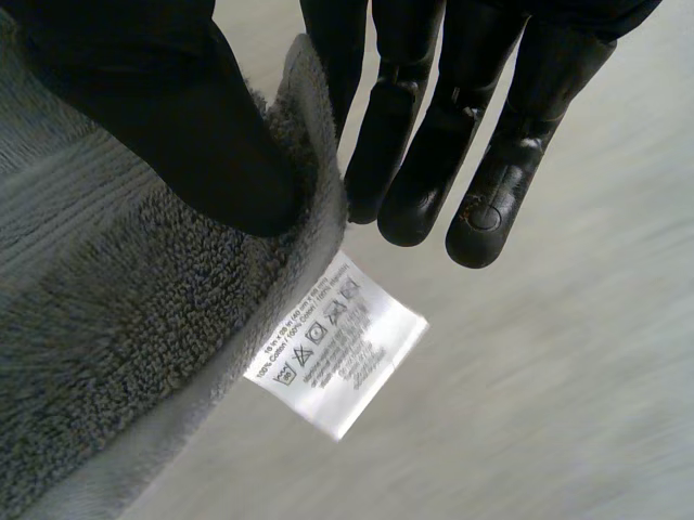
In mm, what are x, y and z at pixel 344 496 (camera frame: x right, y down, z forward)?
(1, 290, 512)

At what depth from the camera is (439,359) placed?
0.541 m

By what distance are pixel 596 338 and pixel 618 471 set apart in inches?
6.63

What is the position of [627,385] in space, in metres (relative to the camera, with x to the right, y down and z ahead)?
(0.372, 0.169, 0.554)

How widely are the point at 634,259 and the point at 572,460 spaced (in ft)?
0.918

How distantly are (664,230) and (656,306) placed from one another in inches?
4.19

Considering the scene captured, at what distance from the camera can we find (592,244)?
0.575 meters

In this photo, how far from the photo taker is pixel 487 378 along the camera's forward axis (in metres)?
0.542

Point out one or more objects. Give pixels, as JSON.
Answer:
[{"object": "white care label", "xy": [334, 345]}]

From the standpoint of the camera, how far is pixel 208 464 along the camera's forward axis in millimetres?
505

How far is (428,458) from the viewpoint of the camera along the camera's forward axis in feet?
1.721

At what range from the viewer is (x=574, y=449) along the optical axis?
21.21 inches

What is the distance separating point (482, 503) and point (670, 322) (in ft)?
1.141

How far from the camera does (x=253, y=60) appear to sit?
576 mm

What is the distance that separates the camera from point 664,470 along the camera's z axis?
0.541 meters
